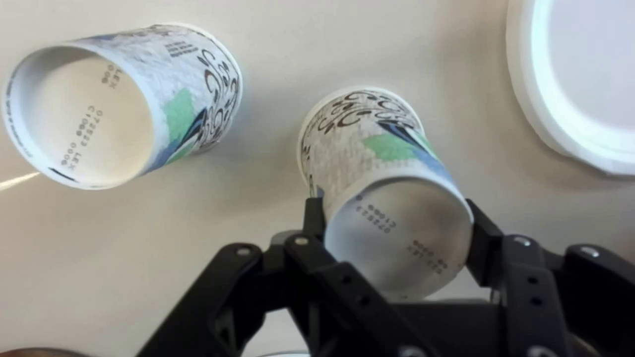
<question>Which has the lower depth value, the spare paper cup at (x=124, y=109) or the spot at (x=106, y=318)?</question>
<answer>spare paper cup at (x=124, y=109)</answer>
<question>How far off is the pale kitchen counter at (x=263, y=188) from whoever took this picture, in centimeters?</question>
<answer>28.1</answer>
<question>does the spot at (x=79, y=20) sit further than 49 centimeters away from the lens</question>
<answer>No.</answer>
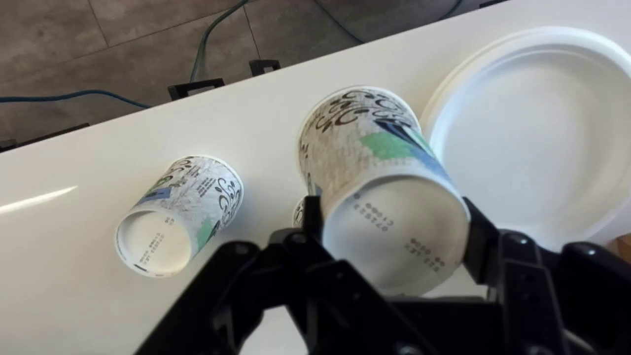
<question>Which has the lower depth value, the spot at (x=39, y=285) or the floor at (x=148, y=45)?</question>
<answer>spot at (x=39, y=285)</answer>
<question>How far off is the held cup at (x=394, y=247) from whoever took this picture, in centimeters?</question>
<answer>14.9</answer>
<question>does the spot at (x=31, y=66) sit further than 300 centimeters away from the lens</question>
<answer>No.</answer>
